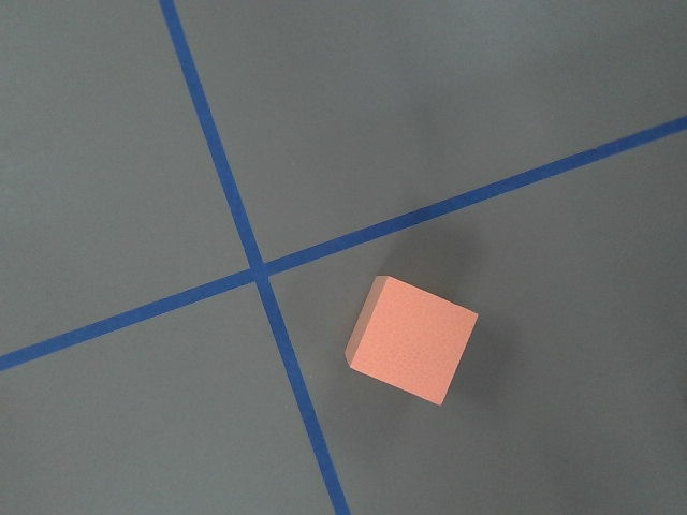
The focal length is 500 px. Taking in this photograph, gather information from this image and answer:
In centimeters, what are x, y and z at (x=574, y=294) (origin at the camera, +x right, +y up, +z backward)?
(17.3, -2.6, -37.3)

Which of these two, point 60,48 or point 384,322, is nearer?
point 384,322

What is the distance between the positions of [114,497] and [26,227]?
199 mm

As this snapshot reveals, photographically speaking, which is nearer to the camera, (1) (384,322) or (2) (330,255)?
(1) (384,322)

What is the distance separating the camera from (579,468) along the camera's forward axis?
0.37 m

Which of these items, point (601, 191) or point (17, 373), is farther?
point (601, 191)

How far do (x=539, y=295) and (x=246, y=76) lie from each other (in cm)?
27.1

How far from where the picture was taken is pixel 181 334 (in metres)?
0.35

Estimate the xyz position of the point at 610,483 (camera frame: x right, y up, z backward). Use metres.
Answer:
(0.198, -0.166, -0.368)

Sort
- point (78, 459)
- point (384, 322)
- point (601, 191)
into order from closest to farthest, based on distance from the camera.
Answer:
1. point (384, 322)
2. point (78, 459)
3. point (601, 191)

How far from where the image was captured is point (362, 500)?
0.36 m

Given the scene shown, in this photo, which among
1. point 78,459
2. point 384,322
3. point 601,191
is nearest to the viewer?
point 384,322

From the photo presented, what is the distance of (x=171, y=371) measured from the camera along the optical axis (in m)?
0.35

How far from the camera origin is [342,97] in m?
0.37

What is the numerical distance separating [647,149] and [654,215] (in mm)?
51

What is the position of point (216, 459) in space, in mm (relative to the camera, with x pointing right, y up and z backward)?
(-90, -142, -352)

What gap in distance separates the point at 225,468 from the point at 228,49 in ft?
0.99

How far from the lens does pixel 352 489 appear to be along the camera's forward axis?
358 mm

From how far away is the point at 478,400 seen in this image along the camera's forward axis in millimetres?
366

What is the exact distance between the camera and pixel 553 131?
37.8 centimetres

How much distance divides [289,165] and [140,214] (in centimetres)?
11.2

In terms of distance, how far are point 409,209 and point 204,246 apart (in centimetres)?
15.2

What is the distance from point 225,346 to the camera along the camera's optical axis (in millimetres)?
357
